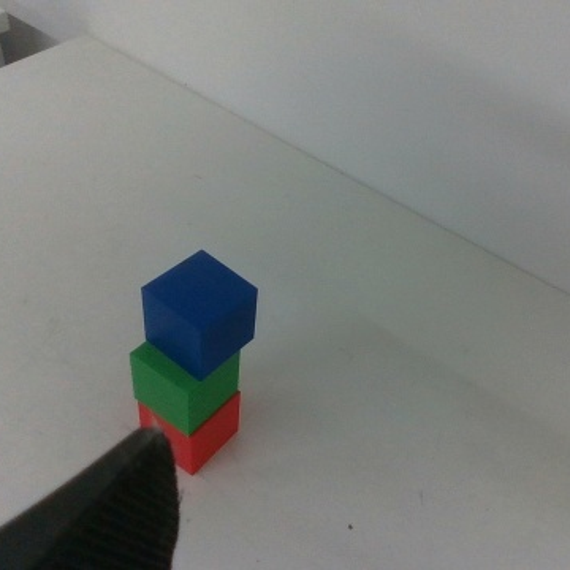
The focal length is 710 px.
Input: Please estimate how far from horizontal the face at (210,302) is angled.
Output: Approx. 0 deg
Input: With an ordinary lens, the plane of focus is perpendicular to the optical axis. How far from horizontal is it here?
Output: Approx. 45 deg
